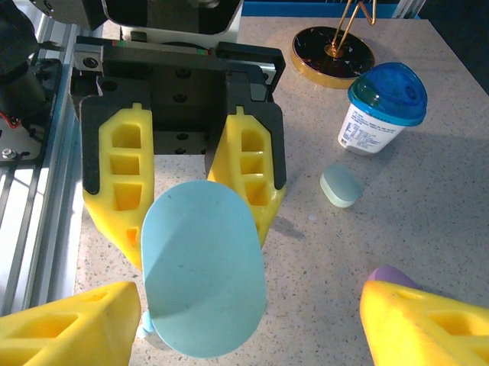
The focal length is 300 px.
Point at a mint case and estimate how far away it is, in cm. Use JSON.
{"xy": [341, 185], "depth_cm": 39.0}
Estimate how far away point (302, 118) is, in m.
0.48
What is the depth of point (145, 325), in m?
0.29
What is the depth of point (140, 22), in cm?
13.6
